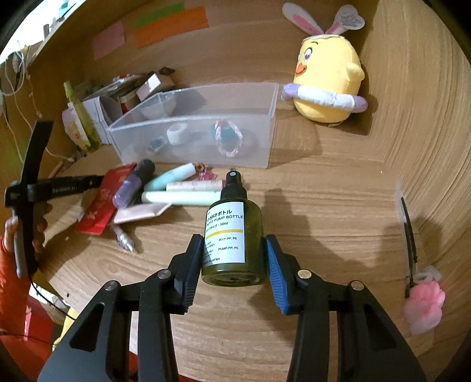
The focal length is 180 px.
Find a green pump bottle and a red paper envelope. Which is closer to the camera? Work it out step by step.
Green pump bottle: pixel (234, 254), depth ≈ 9.4 cm
Red paper envelope: pixel (97, 217), depth ≈ 17.0 cm
Comparison: 9.4 < 17.0
Answer: green pump bottle
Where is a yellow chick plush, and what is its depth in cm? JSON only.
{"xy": [329, 75], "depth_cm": 20.2}
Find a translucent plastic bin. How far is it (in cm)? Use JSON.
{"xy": [246, 105], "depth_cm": 31.2}
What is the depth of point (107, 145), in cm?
37.7
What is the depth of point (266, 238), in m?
0.11
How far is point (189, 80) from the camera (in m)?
0.39
